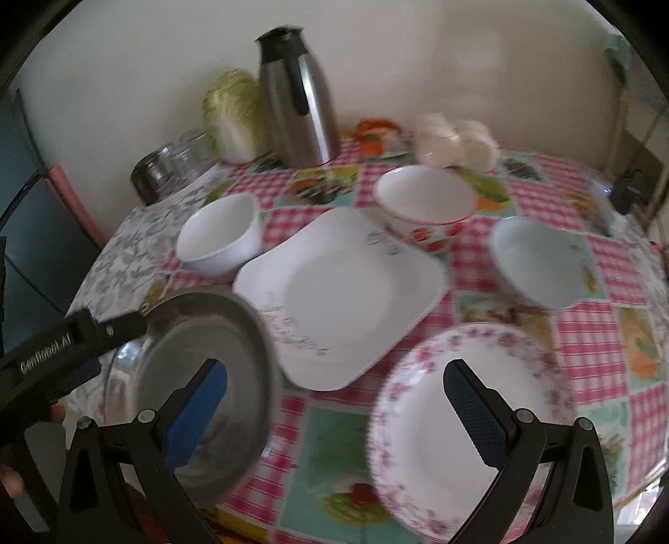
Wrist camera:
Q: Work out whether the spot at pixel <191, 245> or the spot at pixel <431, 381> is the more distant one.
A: The spot at pixel <191, 245>.
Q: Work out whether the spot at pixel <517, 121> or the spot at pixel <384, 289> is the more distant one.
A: The spot at pixel <517, 121>.
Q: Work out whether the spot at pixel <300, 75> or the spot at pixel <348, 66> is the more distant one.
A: The spot at pixel <348, 66>.
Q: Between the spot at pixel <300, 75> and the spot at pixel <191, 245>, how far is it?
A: About 27.4 centimetres.
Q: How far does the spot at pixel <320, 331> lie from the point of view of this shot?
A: About 23.1 centimetres.
